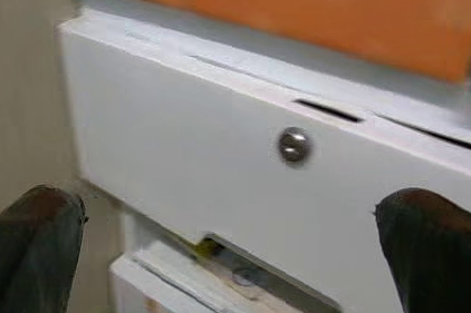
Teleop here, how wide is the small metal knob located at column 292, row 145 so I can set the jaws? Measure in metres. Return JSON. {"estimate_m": 0.018}
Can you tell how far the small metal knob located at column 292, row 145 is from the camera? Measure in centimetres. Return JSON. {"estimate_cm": 24.5}
